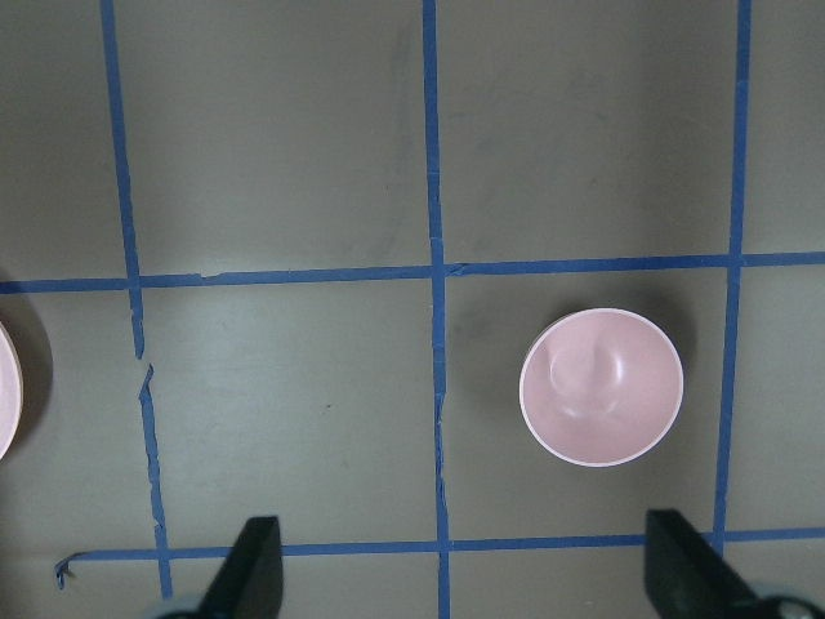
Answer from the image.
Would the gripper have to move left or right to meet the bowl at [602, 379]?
right
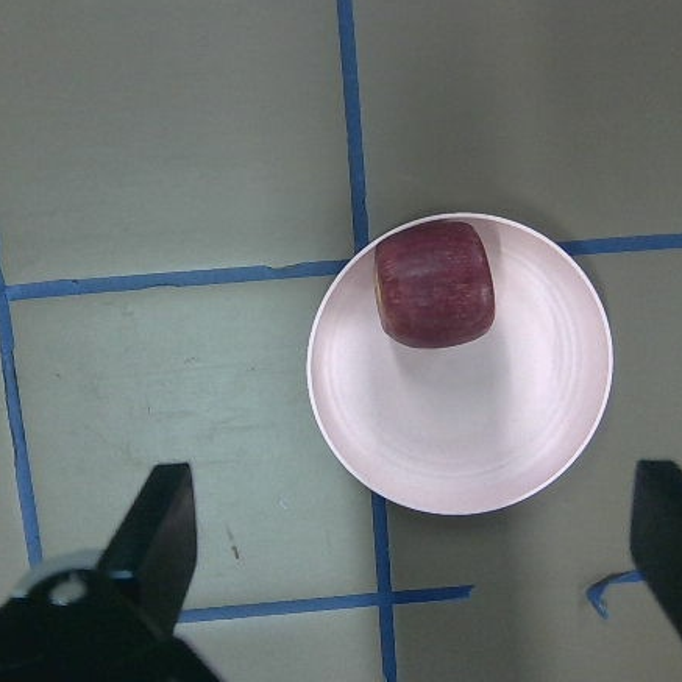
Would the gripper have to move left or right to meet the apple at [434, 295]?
right
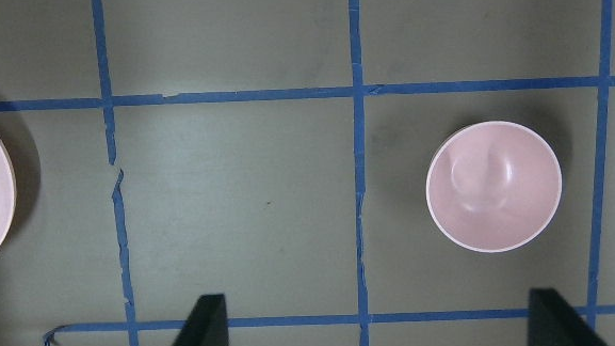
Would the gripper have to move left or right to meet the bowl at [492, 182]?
right
